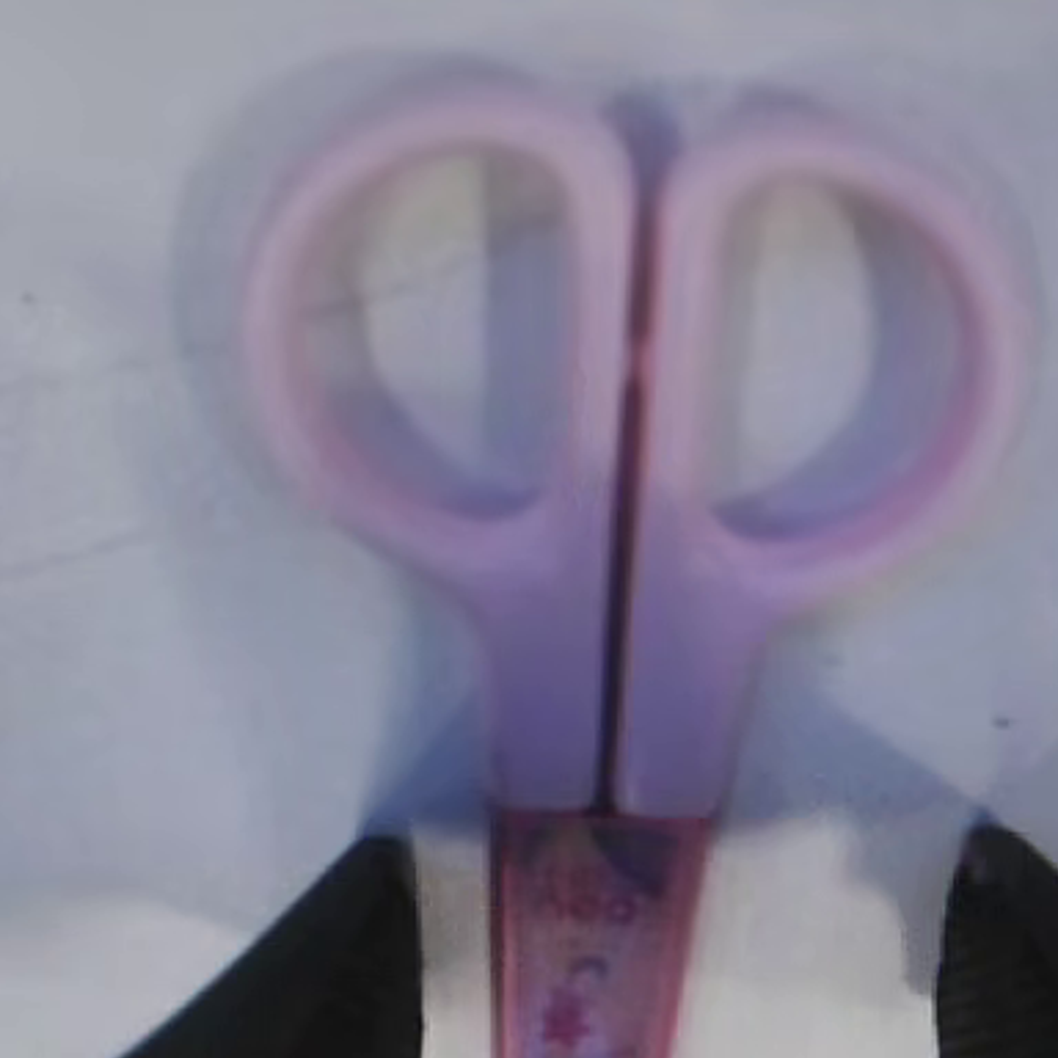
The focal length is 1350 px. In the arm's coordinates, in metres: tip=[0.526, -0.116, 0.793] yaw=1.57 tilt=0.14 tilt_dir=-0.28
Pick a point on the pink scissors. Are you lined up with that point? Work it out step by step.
Pink scissors: pixel (621, 670)
Where the gripper would land: (671, 873)
Gap right in the image ≈ -0.004 m
Gap up in the image ≈ 0.025 m
Image right, in the arm's axes = (cos(yaw), sin(yaw)) = (cos(1.57), sin(1.57)) = (0.001, 1.000)
Image up, in the arm's axes = (-sin(yaw), cos(yaw)) = (-1.000, 0.001)
Move = gap right × image right + gap up × image up = -0.004 × (0.001, 1.000) + 0.025 × (-1.000, 0.001) = (-0.025, -0.004) m
Target = tip + move = (0.526, -0.116) + (-0.025, -0.004) = (0.501, -0.120) m
Distance to move = √((-0.025)² + (-0.004)²) = 0.025 m
Lined up (within 0.02 m)? 0.025 ≥ 0.02, so no
